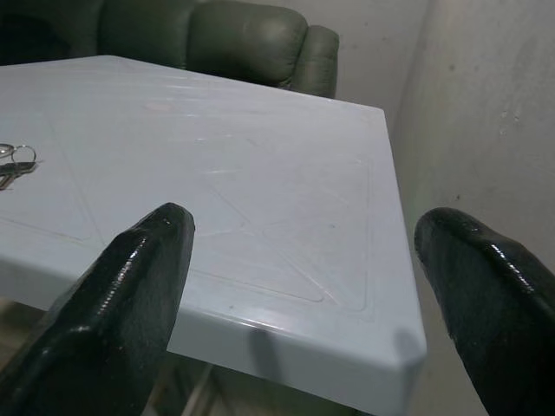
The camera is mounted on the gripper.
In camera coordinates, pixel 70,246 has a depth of 23 centimeters.
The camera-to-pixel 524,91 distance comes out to 47 centimeters.
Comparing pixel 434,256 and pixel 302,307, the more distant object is pixel 302,307.
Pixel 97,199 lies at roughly 29 centimeters from the camera.
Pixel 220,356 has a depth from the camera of 20 centimeters.
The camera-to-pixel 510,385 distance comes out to 7 centimeters.
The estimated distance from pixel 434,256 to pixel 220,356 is 15 centimeters.
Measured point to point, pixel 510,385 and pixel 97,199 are 30 centimeters apart.
